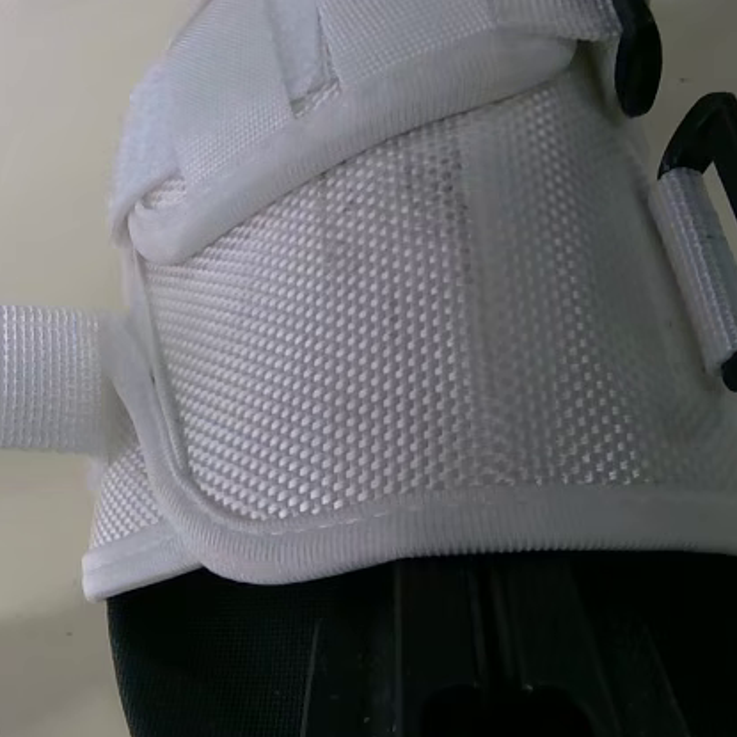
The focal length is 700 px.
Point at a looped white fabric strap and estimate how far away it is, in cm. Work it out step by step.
Location: (718, 304)
Edges: (672, 170), (734, 352)
Apparent size = √((734 - 672)² + (352 - 170)²) = 192 px
Real size ≈ 2.5 cm
Depth = focal length × real size / apparent size = 700 × 2.5 / 192 = 9.1 cm
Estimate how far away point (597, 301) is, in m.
0.079
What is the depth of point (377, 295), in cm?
8.0
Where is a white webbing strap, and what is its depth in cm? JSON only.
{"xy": [20, 384], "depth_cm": 9.8}
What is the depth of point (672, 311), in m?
0.086
